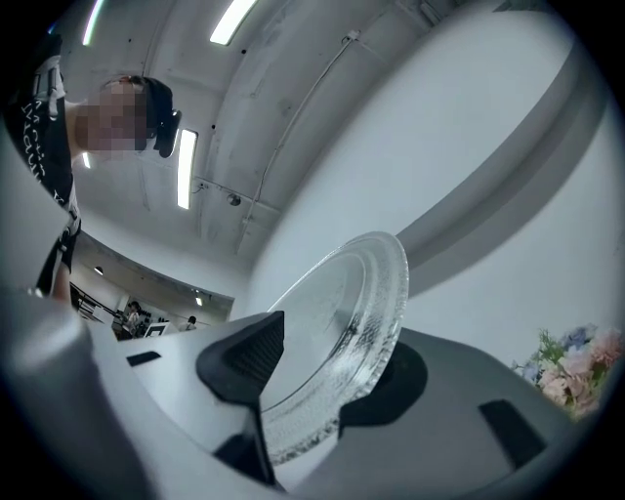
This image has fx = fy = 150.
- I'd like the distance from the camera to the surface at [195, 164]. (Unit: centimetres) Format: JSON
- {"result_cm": 190.3}
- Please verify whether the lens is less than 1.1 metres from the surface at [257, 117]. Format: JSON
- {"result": false}
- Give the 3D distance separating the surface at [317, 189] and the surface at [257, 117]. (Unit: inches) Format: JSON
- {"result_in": 54.1}
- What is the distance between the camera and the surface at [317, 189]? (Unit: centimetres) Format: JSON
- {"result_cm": 123.9}
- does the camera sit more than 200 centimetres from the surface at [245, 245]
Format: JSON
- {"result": true}
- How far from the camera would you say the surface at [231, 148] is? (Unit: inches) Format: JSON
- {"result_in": 66.7}
